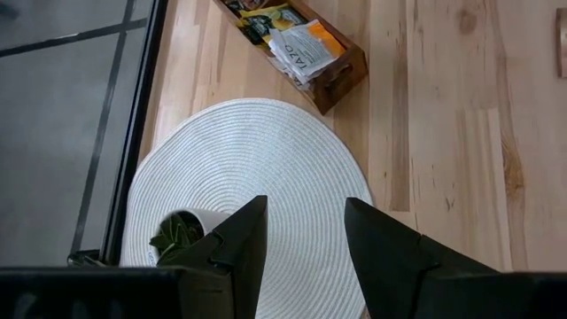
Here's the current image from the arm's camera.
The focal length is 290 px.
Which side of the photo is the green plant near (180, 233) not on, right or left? right
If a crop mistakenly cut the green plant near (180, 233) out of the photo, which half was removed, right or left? left
